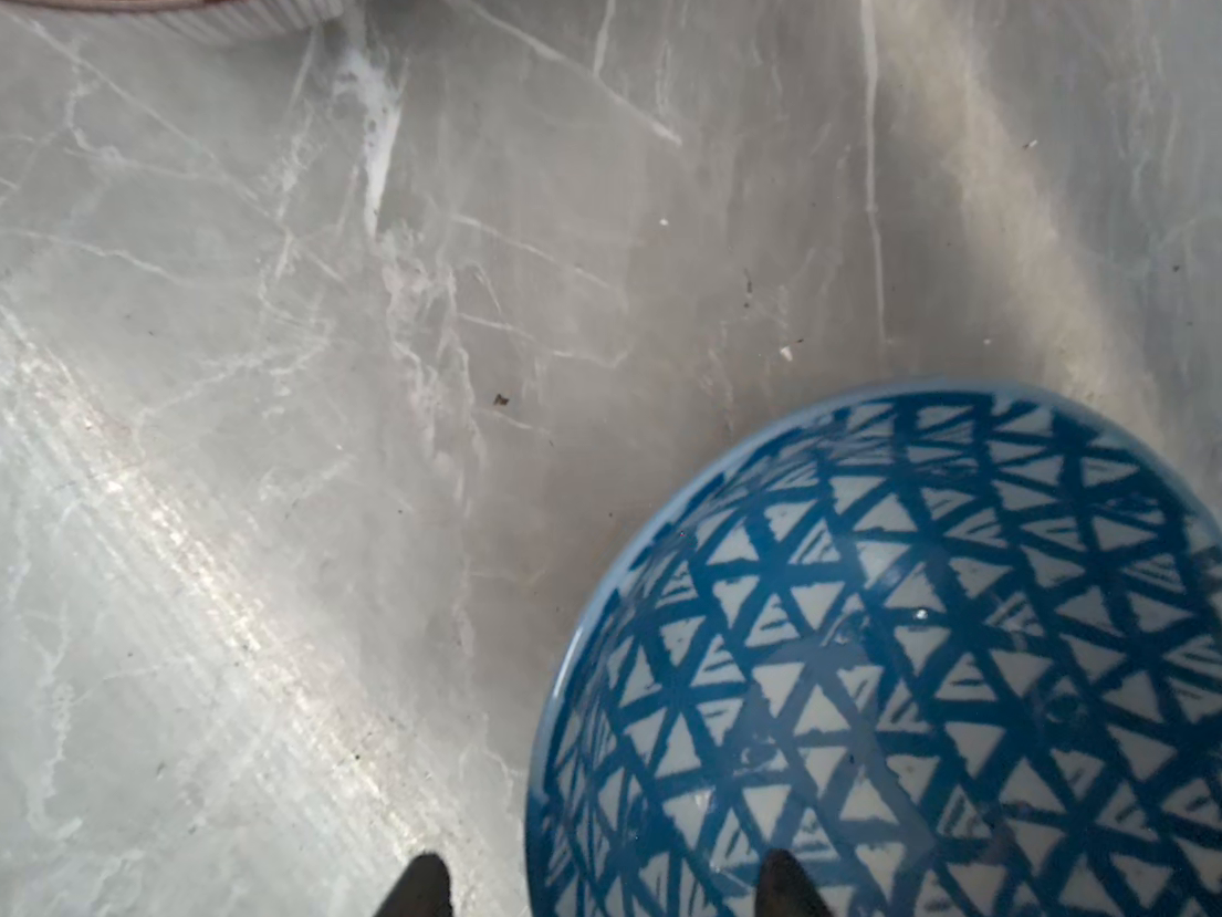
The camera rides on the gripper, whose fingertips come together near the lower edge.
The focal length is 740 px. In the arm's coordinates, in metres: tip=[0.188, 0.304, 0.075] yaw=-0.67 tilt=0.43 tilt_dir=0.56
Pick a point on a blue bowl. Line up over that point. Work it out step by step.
Blue bowl: pixel (943, 743)
Spot straight below the gripper: (588, 812)
Error right in the picture ≈ 0.074 m
Error up in the picture ≈ -0.003 m
Picture right, in the arm's axes = (cos(yaw), sin(yaw)) = (cos(-0.67), sin(-0.67)) = (0.784, -0.621)
Picture up, in the arm's axes = (-sin(yaw), cos(yaw)) = (0.621, 0.784)
Move = error right × picture right + error up × picture up = 0.074 × (0.784, -0.621) + (-0.003) × (0.621, 0.784) = (0.056, -0.048) m
Target = tip + move = (0.188, 0.304) + (0.056, -0.048) = (0.244, 0.256) m
Length of the move = √(0.056² + (-0.048)²) = 0.074 m
Lined up already (within 0.02 m)? 0.074 ≥ 0.02, so no
